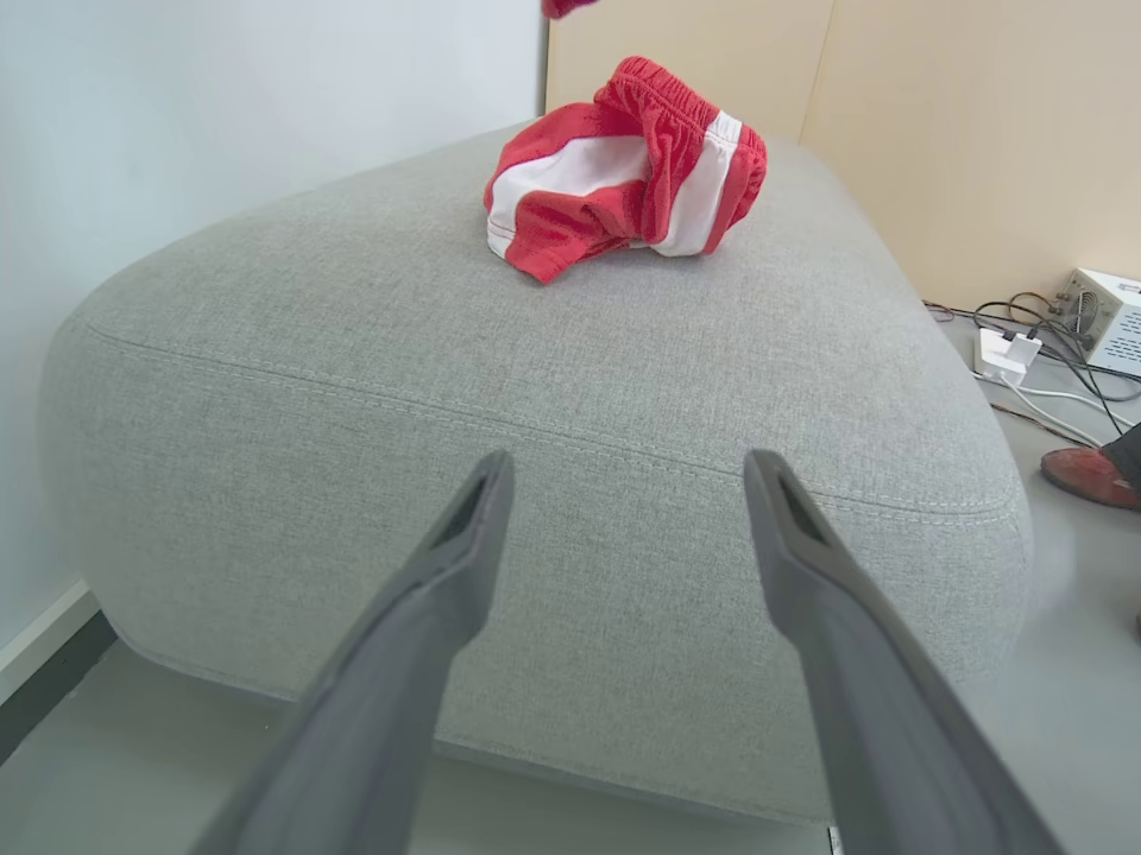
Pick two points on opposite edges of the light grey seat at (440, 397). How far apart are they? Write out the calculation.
Actual size ~ 49.3 cm
Opposite edges: (82, 303), (1031, 553)
Size in the image = sqrt((1031 - 82)**2 + (553 - 303)**2) = 981 px
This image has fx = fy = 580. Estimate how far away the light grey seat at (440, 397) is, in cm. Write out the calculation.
Depth = focal length * actual size / size in the image = 580 * 49.3 / 981 = 29.1 cm
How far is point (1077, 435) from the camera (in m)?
1.031
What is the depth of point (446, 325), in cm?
28.7
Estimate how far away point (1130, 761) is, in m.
0.510
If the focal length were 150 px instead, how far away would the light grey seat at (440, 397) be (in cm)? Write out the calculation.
Depth = focal length * actual size / size in the image = 150 * 49.3 / 981 = 7.5 cm
